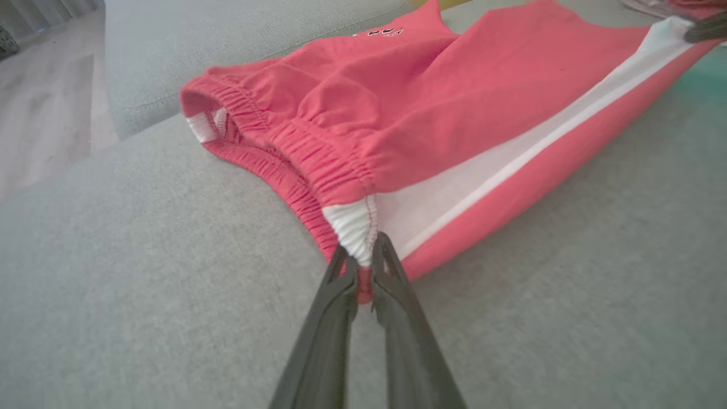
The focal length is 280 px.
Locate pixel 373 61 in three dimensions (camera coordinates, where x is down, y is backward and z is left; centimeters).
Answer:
(-9.3, -16.5, -0.6)

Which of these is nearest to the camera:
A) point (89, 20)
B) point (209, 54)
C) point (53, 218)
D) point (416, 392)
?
point (416, 392)

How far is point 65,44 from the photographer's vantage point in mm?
1738

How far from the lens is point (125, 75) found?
1.308 ft

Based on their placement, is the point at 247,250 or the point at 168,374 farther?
the point at 247,250

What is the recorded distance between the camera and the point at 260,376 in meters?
0.11

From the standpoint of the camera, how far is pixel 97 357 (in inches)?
4.88

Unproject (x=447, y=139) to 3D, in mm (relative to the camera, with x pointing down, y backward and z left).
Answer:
(-37, -132, -40)

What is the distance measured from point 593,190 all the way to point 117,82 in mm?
589

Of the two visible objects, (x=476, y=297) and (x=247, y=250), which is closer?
(x=476, y=297)

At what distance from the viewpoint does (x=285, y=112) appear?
0.14 meters

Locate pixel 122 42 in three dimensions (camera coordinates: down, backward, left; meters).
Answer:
(-0.315, -0.475, 0.435)

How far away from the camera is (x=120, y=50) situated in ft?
1.50

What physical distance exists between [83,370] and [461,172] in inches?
7.85

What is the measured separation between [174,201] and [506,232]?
0.20 m

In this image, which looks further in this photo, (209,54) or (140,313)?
(209,54)

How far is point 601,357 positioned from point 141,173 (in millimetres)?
295

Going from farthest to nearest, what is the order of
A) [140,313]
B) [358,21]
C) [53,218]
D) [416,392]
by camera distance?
[358,21], [53,218], [140,313], [416,392]

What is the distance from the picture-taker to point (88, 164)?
0.23 metres

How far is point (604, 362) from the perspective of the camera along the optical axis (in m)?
0.11

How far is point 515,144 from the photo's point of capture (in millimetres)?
142

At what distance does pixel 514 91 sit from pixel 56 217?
31.9 cm

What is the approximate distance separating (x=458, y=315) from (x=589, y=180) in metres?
0.11
